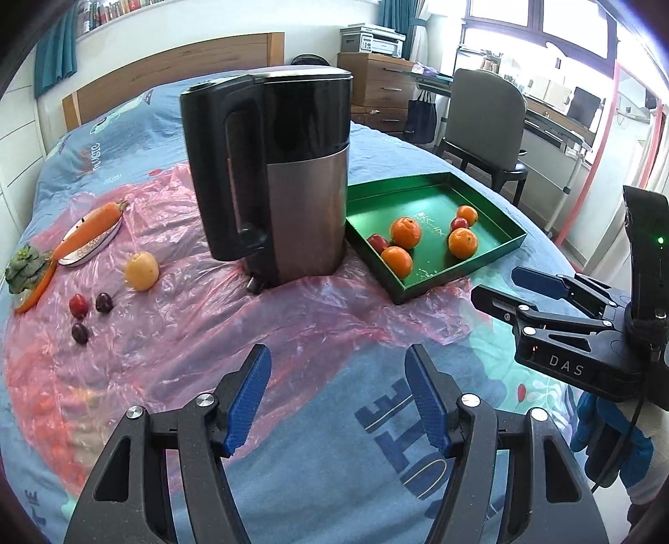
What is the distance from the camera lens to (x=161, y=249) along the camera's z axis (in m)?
0.311

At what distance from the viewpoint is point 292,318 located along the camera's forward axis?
26.0 cm

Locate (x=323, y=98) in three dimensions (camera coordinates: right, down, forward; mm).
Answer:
(-10, -144, 164)

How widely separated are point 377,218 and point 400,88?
1749 millimetres

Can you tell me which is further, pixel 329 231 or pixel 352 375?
pixel 329 231

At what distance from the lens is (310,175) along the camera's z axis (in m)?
0.211

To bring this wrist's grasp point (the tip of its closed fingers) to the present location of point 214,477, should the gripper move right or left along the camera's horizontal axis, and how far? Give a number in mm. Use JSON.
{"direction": "left", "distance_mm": 29}

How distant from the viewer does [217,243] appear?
0.186 m

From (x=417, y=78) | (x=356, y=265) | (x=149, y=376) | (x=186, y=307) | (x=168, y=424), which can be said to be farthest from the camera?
(x=417, y=78)

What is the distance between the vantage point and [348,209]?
40.7cm

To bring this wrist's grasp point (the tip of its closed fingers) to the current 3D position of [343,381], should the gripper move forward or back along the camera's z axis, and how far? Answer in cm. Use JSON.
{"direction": "forward", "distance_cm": 9.2}

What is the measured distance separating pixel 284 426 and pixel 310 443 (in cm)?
2.6

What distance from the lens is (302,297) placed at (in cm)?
27.1

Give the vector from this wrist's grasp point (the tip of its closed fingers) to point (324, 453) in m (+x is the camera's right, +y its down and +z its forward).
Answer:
(-0.009, 0.108, 0.050)

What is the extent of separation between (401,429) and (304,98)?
0.288 meters

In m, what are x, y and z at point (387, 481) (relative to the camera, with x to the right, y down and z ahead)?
(0.044, 0.171, 0.170)

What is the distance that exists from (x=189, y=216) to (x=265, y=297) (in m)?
0.222

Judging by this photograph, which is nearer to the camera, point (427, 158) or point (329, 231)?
point (329, 231)

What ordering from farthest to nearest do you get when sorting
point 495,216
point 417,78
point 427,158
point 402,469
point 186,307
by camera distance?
point 417,78
point 427,158
point 495,216
point 186,307
point 402,469

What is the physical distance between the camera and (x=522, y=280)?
0.607 ft

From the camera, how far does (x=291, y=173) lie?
0.202m

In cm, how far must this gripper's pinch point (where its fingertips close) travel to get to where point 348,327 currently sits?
12.8

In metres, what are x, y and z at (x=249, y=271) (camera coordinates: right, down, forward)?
(-0.101, -0.013, 0.289)

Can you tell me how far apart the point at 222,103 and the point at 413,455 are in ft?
1.009

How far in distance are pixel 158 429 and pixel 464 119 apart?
138.5cm

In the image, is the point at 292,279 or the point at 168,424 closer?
the point at 168,424

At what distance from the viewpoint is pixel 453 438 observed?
0.202ft
